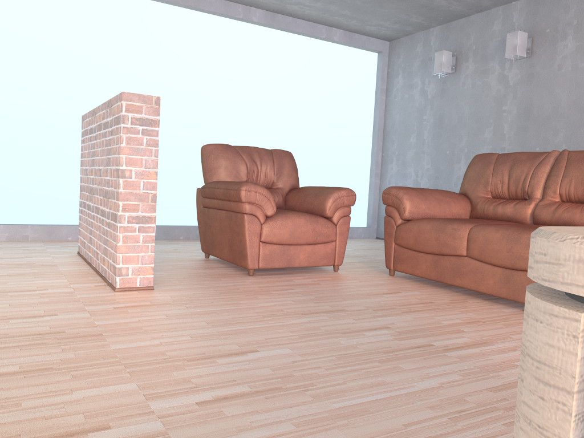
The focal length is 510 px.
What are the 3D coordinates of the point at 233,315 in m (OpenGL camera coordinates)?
(-0.27, -0.45, -2.36)

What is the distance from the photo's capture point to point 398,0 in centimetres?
492

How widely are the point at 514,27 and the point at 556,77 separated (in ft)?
2.36

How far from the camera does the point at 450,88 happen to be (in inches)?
214

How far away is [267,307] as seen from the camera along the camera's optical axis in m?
2.55

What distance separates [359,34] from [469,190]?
2.98m

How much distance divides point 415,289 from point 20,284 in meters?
2.32

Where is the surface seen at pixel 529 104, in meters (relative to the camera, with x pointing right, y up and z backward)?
(2.18, 1.05, -4.64)

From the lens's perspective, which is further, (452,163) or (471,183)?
(452,163)

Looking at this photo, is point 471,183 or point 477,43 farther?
point 477,43

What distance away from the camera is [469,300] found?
2.98m

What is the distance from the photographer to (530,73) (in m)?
4.64

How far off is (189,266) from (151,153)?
1.12m

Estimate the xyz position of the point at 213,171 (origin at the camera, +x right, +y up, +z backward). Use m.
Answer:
(-0.61, 0.36, -3.88)

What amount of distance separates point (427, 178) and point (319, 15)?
2.15m

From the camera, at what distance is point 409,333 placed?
7.26ft

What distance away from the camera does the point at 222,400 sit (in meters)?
1.44

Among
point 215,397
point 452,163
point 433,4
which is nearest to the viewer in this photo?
point 215,397

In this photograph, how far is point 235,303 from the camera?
2587mm

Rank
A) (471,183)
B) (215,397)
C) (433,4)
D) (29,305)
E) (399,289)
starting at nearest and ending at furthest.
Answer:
(215,397) → (29,305) → (399,289) → (471,183) → (433,4)

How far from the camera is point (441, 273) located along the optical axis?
10.6ft

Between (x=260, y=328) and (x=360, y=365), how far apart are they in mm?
547

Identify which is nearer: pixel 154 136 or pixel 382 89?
pixel 154 136
